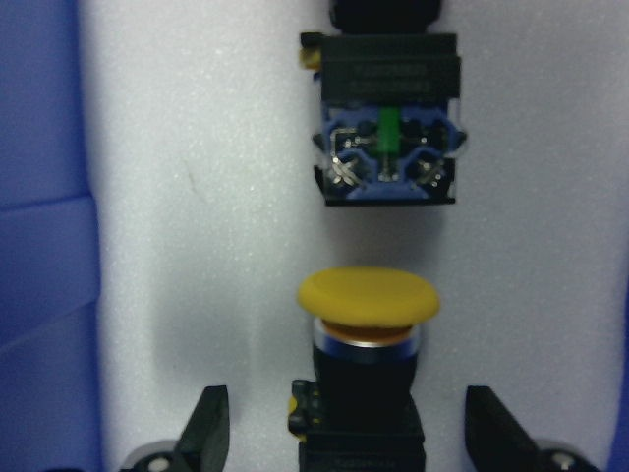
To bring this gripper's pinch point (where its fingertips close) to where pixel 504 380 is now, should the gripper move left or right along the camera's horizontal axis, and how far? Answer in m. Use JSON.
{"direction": "right", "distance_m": 0.049}

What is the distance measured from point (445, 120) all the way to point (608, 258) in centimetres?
7.7

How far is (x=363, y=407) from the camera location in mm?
125

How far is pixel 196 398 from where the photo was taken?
15.3 cm

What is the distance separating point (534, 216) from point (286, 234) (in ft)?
0.252

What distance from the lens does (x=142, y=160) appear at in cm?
14.0

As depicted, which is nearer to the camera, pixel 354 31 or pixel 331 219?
pixel 354 31

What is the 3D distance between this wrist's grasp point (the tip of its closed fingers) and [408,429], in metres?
0.040

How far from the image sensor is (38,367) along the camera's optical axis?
0.121 metres

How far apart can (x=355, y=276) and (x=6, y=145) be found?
3.77 inches

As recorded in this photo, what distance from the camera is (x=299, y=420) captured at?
0.126m

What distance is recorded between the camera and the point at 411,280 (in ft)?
0.442

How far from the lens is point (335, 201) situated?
113 mm

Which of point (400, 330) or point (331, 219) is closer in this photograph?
point (400, 330)

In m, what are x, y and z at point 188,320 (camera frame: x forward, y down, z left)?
(0.149, 0.027, 0.042)

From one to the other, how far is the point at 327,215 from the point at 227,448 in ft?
0.267

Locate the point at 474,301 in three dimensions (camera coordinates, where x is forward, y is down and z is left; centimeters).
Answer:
(14.6, 2.0, -5.0)

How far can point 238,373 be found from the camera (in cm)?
15.2

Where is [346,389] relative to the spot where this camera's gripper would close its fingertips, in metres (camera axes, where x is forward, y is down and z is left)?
(-0.037, -0.016, 0.005)

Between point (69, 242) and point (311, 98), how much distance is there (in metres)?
0.081

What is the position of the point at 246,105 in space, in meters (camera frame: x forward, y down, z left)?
(0.137, -0.040, 0.021)

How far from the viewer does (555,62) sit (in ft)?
0.435

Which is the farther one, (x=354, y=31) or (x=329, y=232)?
(x=329, y=232)

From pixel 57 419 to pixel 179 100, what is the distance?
0.099 meters
